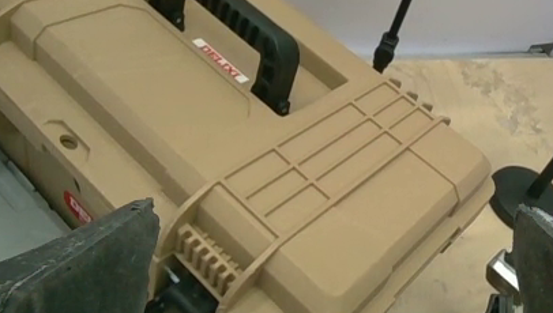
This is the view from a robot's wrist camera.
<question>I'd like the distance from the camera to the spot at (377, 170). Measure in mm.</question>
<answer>394 millimetres</answer>
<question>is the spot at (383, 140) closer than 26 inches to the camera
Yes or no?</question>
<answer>Yes</answer>
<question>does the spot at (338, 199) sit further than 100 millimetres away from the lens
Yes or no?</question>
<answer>Yes</answer>
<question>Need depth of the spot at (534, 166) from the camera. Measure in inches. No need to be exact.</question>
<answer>30 inches</answer>
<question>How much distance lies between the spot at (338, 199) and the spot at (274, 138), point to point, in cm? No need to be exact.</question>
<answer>6 centimetres</answer>
